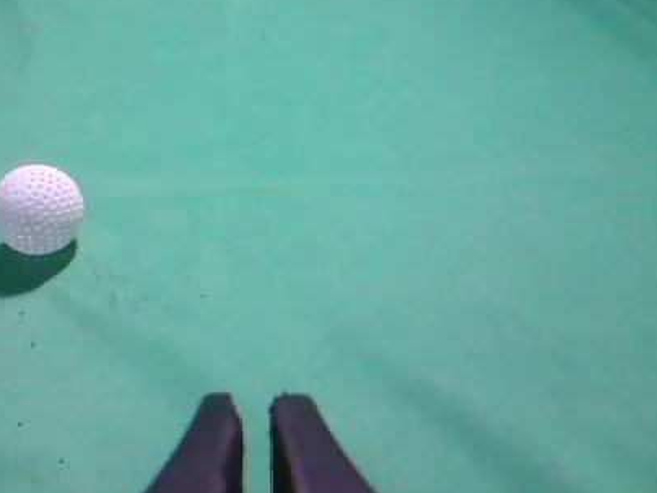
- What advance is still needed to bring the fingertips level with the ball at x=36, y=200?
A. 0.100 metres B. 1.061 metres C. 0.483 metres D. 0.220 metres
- D
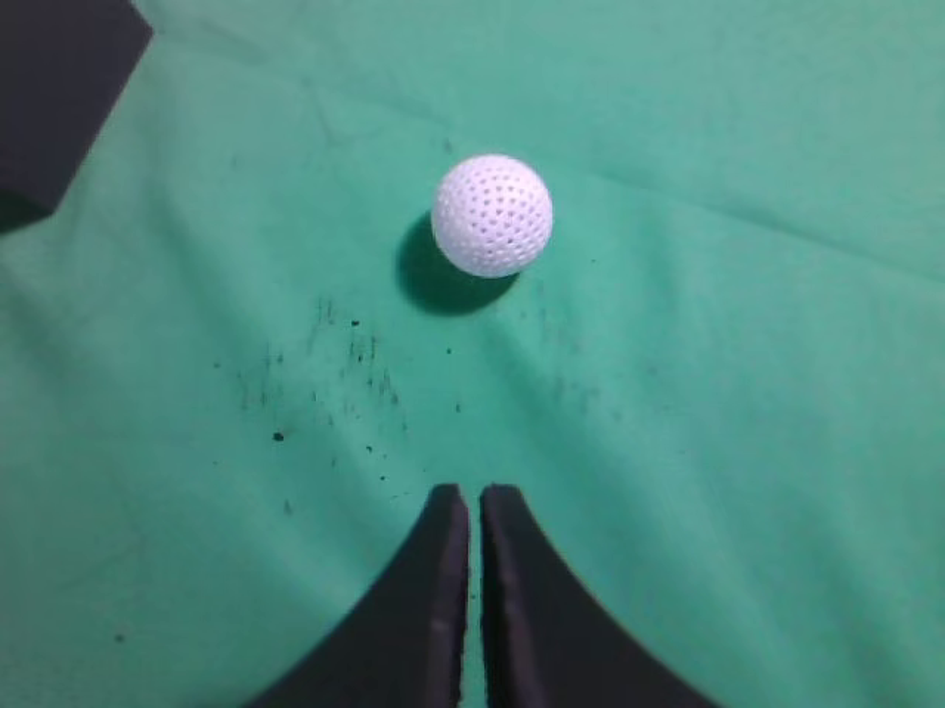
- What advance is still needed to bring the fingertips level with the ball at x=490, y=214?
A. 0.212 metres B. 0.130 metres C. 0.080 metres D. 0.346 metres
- B
